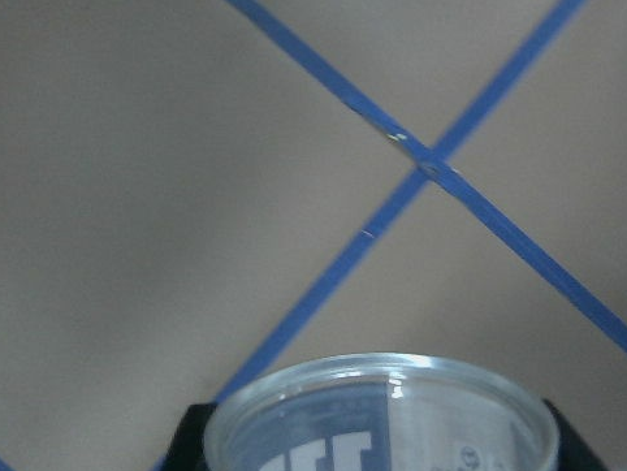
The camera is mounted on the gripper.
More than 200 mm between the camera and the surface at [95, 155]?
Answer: yes
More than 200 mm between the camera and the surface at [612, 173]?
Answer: yes
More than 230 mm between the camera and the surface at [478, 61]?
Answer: yes
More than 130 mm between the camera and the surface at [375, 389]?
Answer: yes
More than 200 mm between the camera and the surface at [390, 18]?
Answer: yes
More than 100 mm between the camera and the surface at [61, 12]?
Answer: yes
